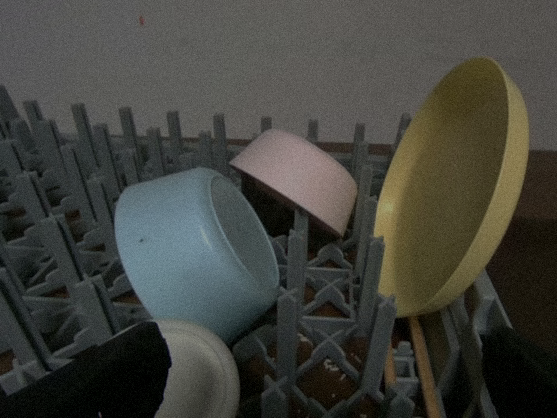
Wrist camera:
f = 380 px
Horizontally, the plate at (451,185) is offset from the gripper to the right.
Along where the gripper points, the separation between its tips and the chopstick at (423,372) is 0.10 metres.
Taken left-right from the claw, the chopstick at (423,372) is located 0.06 metres to the right.
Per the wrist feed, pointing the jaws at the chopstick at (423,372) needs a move down.
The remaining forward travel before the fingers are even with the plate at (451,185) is 0.19 metres.
